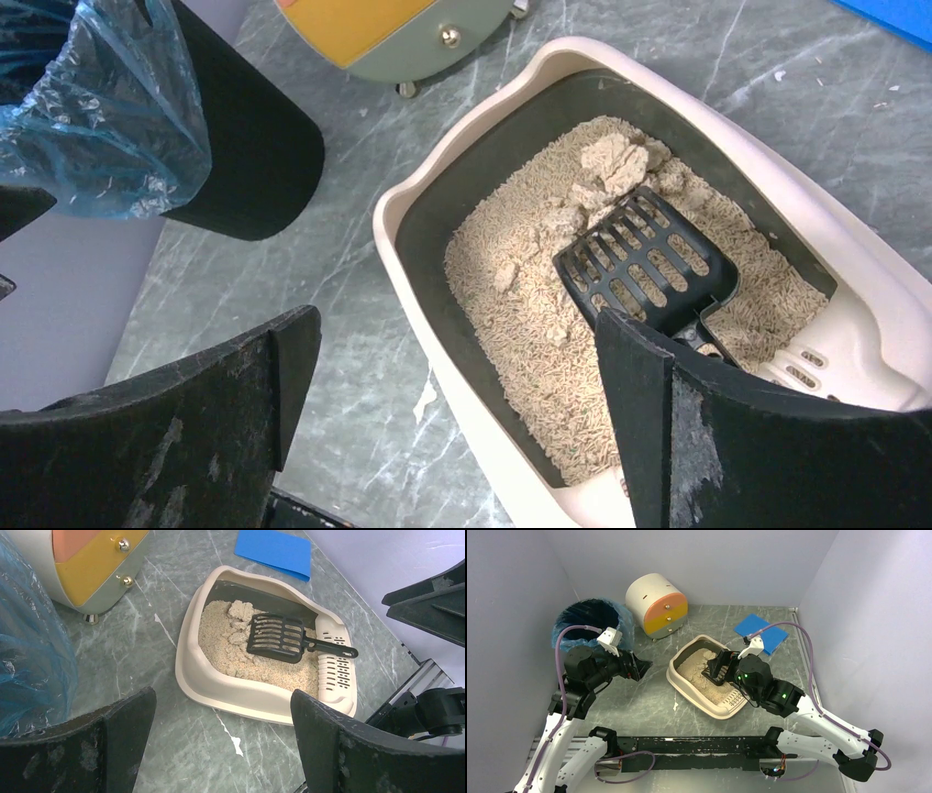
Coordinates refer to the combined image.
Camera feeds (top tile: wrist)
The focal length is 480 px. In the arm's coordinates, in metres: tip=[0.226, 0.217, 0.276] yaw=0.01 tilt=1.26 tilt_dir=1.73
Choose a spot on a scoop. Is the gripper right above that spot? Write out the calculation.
Scoop: at (649, 264)
Spot straight below the gripper: (612, 394)
Gap right in the image: about 0.047 m
Gap up in the image: about 0.073 m
Image right, in the arm's axes = (cos(yaw), sin(yaw)) = (cos(0.01), sin(0.01)) = (1.000, 0.010)
Image up, in the arm's axes = (-sin(yaw), cos(yaw)) = (-0.010, 1.000)
Move = gap right * image right + gap up * image up = 0.047 * (1.000, 0.010) + 0.073 * (-0.010, 1.000) = (0.046, 0.073) m
Target = tip + move = (0.226, 0.217) + (0.046, 0.073) = (0.272, 0.290) m
Length of the move = sqrt(0.046^2 + 0.073^2) = 0.086 m
Lined up (within 0.02 m)? 0.086 >= 0.02, so no
